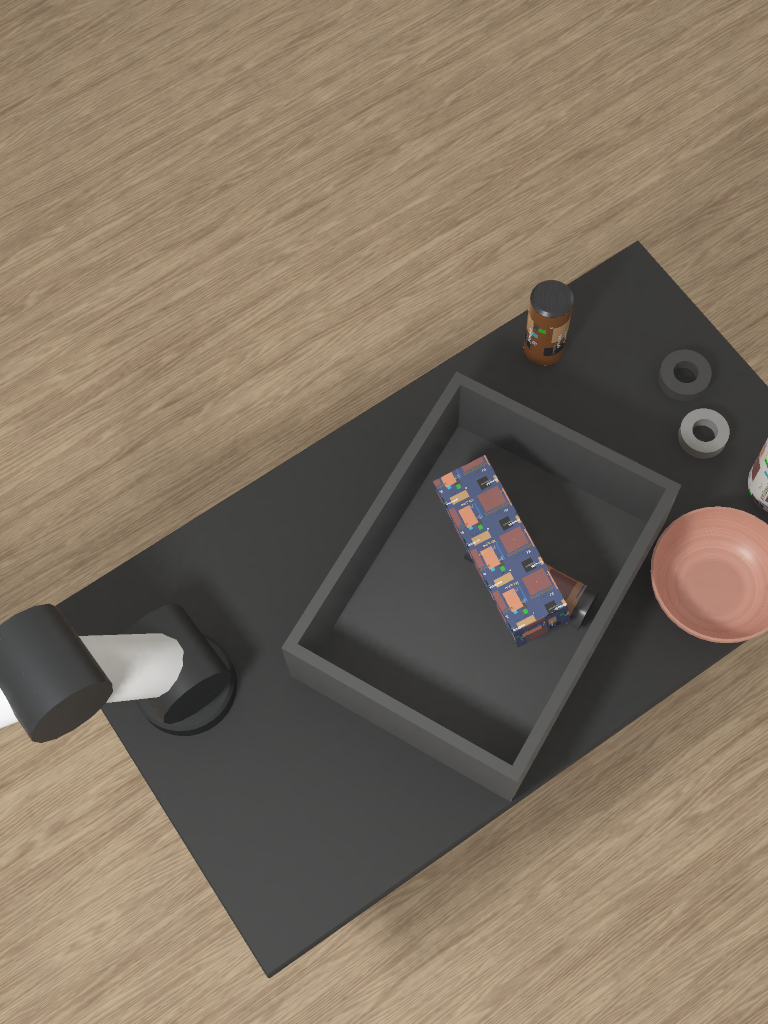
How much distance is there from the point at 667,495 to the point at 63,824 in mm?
1213

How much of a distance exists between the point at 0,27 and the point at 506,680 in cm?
197.3

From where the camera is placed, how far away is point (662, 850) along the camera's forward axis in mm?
2270

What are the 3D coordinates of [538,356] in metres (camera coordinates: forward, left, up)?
(1.812, -0.199, 0.200)

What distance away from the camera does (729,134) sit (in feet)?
9.11

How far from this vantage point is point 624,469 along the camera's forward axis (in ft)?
5.43

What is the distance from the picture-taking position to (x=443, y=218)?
2.72 m

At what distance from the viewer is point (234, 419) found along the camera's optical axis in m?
2.58

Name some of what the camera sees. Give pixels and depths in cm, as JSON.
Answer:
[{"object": "bowl", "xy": [714, 574], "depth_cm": 172.1}]

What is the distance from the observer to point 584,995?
2.19m

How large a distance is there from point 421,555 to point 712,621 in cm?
36.1

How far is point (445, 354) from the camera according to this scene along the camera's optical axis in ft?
8.57

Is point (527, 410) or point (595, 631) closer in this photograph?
point (595, 631)

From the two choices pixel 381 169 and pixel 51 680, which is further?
pixel 381 169

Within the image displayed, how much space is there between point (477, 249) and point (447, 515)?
106.8 cm

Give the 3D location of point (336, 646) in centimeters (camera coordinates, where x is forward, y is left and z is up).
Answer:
(170.1, 5.7, -16.2)

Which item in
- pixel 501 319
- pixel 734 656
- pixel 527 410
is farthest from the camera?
pixel 501 319

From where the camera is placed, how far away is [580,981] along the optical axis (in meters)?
2.20
